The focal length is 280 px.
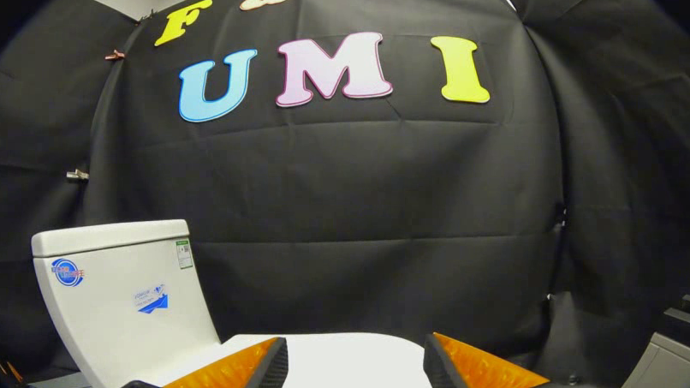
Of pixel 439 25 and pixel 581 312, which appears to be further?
pixel 439 25

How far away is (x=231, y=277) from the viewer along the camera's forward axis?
811 mm

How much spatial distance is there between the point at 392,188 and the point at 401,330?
509 mm

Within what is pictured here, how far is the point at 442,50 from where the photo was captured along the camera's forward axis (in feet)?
2.524

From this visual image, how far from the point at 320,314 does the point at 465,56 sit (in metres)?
1.084

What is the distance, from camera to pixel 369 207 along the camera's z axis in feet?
2.555

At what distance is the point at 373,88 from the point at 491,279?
2.521ft

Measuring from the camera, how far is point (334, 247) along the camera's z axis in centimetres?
78.4

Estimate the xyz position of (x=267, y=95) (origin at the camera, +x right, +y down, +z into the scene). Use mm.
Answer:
(-252, -369, 818)

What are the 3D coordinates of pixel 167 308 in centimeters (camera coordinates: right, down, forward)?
(-36.9, 25.6, 42.7)

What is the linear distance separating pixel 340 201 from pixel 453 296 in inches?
18.87

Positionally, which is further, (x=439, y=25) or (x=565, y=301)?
(x=439, y=25)

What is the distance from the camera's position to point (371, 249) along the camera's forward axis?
2.540ft

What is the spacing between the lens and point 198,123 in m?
0.836

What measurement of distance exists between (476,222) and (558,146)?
1.475 feet

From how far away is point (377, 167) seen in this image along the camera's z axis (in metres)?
0.779

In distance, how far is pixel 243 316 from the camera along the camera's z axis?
0.802 m

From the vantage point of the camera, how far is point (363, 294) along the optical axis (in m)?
0.770

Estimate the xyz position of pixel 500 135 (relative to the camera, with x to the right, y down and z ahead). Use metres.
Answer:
(0.478, -0.219, 0.744)

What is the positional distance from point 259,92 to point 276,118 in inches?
5.39
